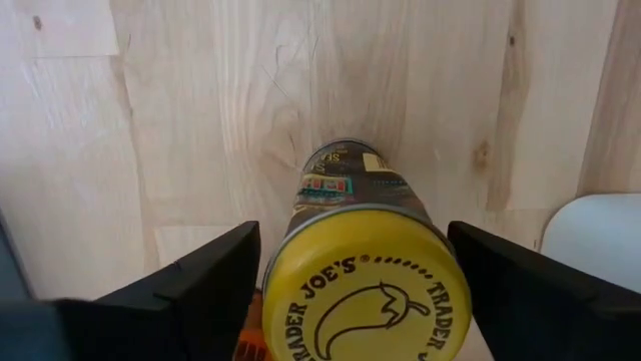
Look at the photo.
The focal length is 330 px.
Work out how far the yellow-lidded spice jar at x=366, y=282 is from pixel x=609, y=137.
Looks like 173 millimeters.

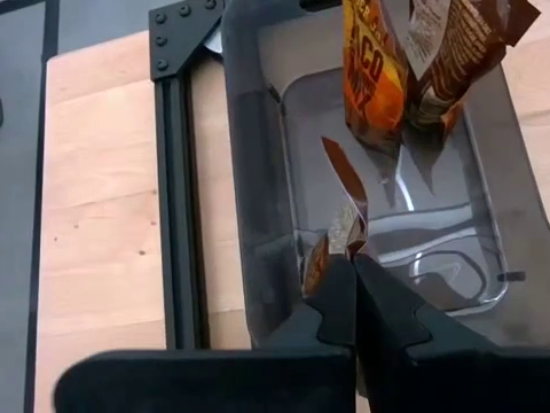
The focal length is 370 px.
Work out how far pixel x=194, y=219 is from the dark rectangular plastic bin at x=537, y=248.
Looks like 215 millimeters.

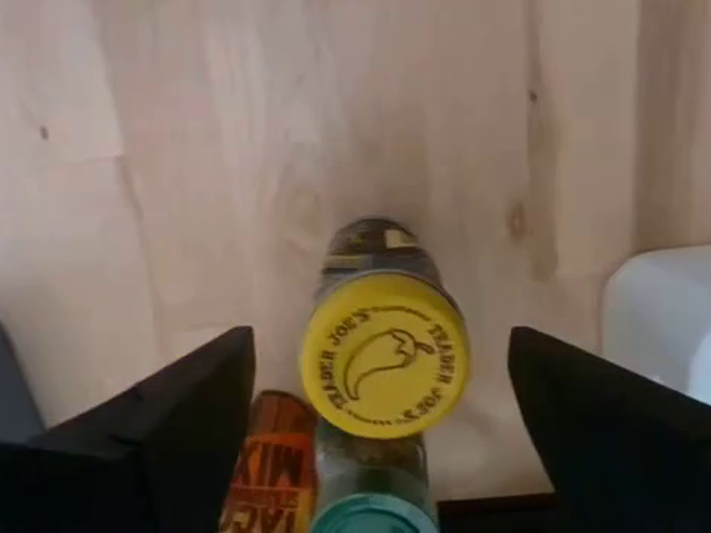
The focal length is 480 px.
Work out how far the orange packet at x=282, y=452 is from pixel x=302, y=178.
Looks like 126 millimeters.

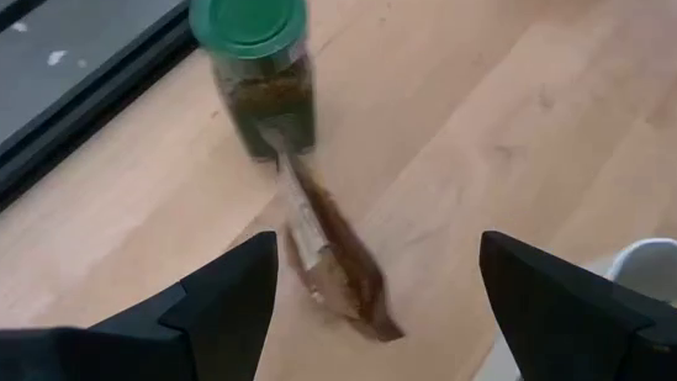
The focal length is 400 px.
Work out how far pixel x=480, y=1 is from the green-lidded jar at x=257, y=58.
Looks like 212 millimeters.

